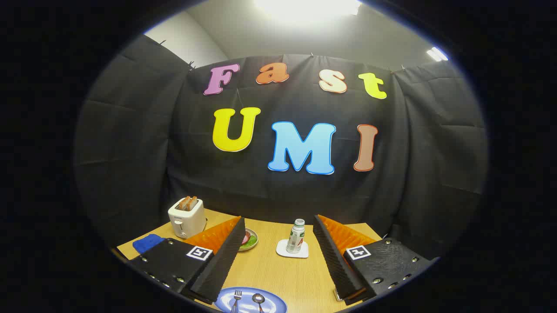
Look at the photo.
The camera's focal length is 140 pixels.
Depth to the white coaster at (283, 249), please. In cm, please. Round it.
The camera is 52 cm from the white coaster at (283, 249).
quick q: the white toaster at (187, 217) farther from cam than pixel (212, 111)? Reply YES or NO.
NO
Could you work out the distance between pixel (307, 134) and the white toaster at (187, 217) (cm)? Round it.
About 73 cm.
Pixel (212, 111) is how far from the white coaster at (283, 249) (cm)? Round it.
roughly 97 cm
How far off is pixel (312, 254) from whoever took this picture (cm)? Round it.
The camera is 49 cm from pixel (312, 254).
